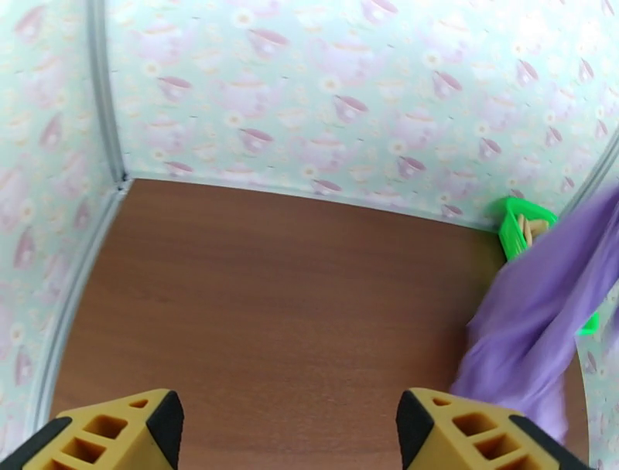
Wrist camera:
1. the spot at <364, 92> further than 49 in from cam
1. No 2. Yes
1. No
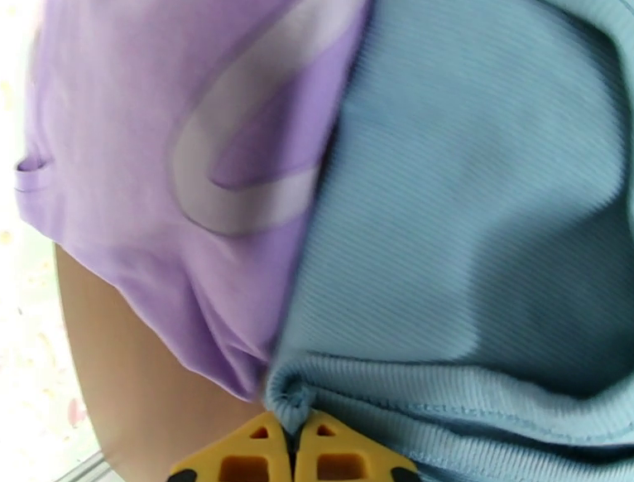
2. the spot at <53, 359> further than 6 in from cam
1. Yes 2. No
1. Yes
